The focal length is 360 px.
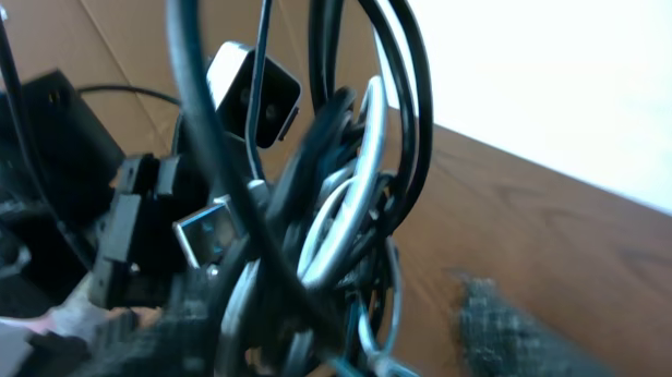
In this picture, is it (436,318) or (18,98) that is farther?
(436,318)

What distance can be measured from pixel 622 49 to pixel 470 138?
34.2 cm

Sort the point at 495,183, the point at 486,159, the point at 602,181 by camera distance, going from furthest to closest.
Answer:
the point at 486,159 → the point at 495,183 → the point at 602,181

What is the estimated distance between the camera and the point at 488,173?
65.9 cm

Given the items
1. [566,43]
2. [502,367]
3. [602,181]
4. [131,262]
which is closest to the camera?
[502,367]

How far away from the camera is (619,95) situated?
47.3 cm

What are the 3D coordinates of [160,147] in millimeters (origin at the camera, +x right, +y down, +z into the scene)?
(-420, -98, 842)

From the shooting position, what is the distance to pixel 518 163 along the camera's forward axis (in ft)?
2.156

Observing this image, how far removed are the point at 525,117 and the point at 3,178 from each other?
2.249ft

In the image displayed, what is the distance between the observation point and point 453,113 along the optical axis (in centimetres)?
80.5

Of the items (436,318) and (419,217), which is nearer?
(436,318)

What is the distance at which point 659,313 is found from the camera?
381 millimetres

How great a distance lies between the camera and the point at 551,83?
1.813 feet

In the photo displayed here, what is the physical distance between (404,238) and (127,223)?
48.8cm

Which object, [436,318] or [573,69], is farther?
[573,69]

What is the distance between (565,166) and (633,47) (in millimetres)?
211

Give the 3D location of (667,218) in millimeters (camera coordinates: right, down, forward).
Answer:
(444, 40, 475)

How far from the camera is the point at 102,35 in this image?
0.707m

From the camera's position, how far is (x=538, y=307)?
16.57 inches

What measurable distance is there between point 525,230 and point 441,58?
418 mm

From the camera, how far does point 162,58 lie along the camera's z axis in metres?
0.767

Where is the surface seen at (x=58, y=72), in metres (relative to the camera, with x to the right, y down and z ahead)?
(-0.139, -0.058, 0.174)

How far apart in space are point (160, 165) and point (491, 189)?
588 millimetres
